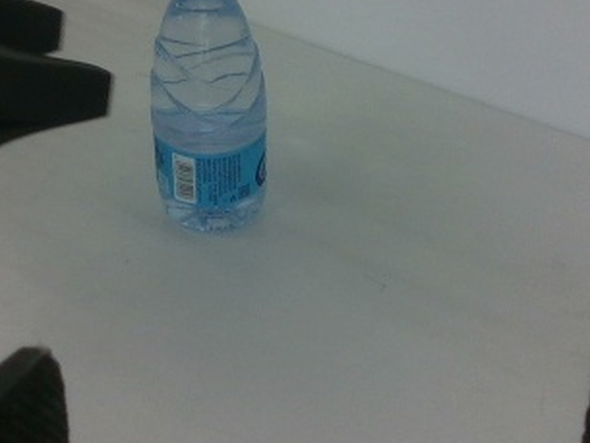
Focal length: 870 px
1. If I'm looking through this camera, how far away is the bottle at column 209, row 97?
A. 158.8 centimeters
B. 45.5 centimeters
C. 24.4 centimeters
D. 85.0 centimeters
B. 45.5 centimeters
2. Report the depth value at the surface at column 233, row 267.
A. 50.8 centimeters
B. 88.2 centimeters
C. 153.4 centimeters
A. 50.8 centimeters
3. I want to know how far the surface at column 120, row 51 is from the camera.
A. 20.3 centimeters
B. 37.5 centimeters
C. 69.4 centimeters
D. 11.0 centimeters
C. 69.4 centimeters
